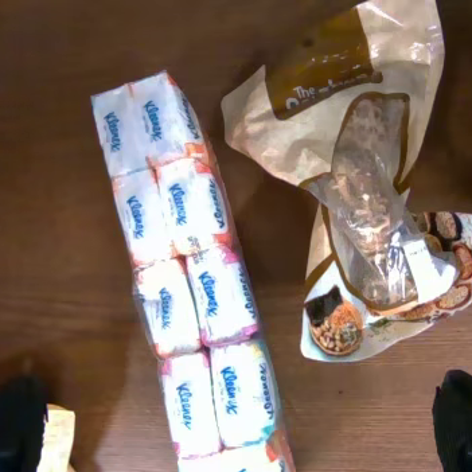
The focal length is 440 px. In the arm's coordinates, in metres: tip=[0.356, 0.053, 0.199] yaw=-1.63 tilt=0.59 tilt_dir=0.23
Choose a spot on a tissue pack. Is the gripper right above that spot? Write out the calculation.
Tissue pack: at (187, 284)
Going straight down, the gripper lands at: (301, 336)
Gap right in the image ≈ -0.065 m
Gap up in the image ≈ 0.026 m
Image right, in the arm's axes = (cos(yaw), sin(yaw)) = (cos(-1.63), sin(-1.63)) = (-0.059, -0.998)
Image up, in the arm's axes = (-sin(yaw), cos(yaw)) = (0.998, -0.059)
Move = gap right × image right + gap up × image up = -0.065 × (-0.059, -0.998) + 0.026 × (0.998, -0.059) = (0.030, 0.063) m
Target = tip + move = (0.356, 0.053) + (0.030, 0.063) = (0.386, 0.116) m
Distance to move = √(0.030² + 0.063²) = 0.070 m
Lined up (within 0.02 m)? 0.070 ≥ 0.02, so no
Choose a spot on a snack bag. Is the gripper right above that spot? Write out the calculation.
Snack bag: at (374, 229)
Going straight down, the gripper lands at: (301, 336)
Gap right in the image ≈ 0.039 m
Gap up in the image ≈ 0.057 m
Image right, in the arm's axes = (cos(yaw), sin(yaw)) = (cos(-1.63), sin(-1.63)) = (-0.059, -0.998)
Image up, in the arm's axes = (-sin(yaw), cos(yaw)) = (0.998, -0.059)
Move = gap right × image right + gap up × image up = 0.039 × (-0.059, -0.998) + 0.057 × (0.998, -0.059) = (0.055, -0.042) m
Target = tip + move = (0.356, 0.053) + (0.055, -0.042) = (0.411, 0.011) m
Distance to move = √(0.055² + (-0.042)²) = 0.069 m
Lined up (within 0.02 m)? 0.069 ≥ 0.02, so no
